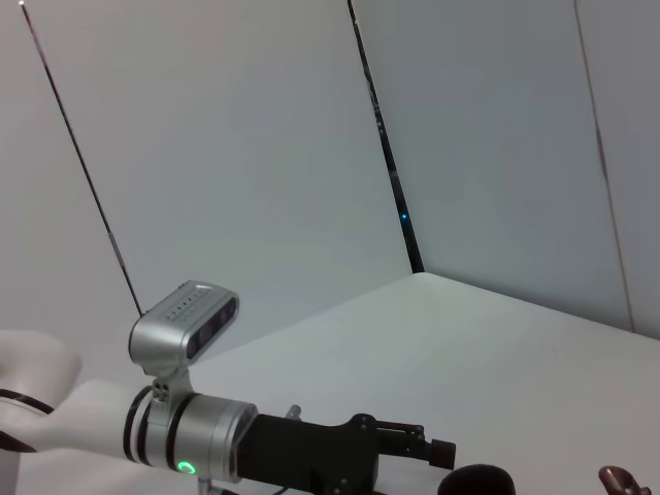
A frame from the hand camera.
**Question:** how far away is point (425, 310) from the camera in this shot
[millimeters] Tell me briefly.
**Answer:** 825 mm or so.

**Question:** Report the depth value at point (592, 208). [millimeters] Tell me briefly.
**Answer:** Looks like 624 mm.

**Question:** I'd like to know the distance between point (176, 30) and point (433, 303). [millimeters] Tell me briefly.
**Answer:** Looks like 484 mm.

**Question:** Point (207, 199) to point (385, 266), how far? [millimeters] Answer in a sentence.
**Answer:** That's roughly 294 mm.

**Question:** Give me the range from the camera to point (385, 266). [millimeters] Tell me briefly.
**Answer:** About 966 mm.

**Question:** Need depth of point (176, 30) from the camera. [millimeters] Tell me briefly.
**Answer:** 790 mm, roughly.

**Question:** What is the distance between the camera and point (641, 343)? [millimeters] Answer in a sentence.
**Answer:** It's roughly 601 mm from the lens.

